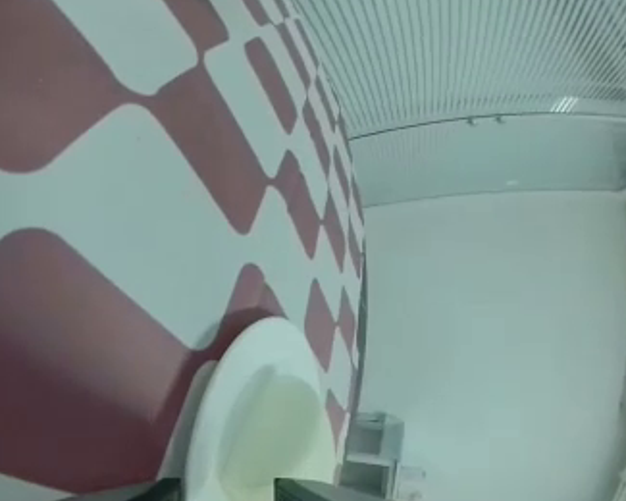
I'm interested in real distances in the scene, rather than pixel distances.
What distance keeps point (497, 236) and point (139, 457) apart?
2.427m

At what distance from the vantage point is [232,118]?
0.171 m

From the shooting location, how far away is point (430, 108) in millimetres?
998

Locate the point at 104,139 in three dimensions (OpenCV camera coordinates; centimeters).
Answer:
(-6.4, -4.1, 8.2)

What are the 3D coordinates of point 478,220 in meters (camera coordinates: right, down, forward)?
(1.164, -0.254, 2.093)

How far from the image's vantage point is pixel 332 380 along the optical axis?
0.917 feet

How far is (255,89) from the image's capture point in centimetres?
21.3

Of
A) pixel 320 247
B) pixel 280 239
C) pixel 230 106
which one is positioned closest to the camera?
pixel 230 106

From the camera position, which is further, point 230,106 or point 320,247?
point 320,247

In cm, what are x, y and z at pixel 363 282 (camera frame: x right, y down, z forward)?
(8.6, 5.2, 51.2)

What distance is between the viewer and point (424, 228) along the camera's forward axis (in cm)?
220.6

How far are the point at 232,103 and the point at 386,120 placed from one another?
100.4 cm

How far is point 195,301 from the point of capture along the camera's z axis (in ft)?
0.355

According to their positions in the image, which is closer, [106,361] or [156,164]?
[106,361]

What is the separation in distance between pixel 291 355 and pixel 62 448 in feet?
0.442

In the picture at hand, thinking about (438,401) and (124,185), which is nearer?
(124,185)

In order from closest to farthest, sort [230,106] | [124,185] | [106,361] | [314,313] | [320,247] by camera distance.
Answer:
[106,361]
[124,185]
[230,106]
[314,313]
[320,247]

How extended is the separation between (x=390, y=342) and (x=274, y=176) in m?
2.336

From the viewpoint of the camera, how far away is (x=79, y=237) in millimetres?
66

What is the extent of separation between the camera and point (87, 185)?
0.238 feet

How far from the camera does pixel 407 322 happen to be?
227.4 centimetres

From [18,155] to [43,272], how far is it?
0.033 meters

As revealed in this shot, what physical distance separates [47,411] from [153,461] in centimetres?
4.5
